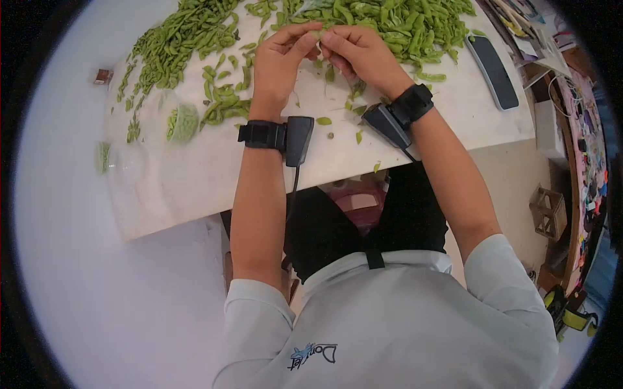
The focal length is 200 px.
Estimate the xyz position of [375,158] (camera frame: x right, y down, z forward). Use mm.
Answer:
(82, -67, 280)

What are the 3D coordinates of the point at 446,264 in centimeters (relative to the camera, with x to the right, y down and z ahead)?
(29.1, 14.0, 37.5)

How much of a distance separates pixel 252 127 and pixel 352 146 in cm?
14.3

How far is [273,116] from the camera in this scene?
23.4 centimetres

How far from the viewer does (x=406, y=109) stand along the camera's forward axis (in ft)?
0.69

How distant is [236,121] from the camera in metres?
0.29

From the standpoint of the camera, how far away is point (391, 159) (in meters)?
0.28

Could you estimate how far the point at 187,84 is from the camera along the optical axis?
11.19 inches

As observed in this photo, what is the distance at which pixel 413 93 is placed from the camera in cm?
19.3

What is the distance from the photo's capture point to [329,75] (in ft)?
0.84

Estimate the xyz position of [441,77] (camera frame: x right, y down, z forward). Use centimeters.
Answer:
(19.7, -20.6, 23.0)

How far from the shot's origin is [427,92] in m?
0.19

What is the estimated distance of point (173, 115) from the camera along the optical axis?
287 millimetres
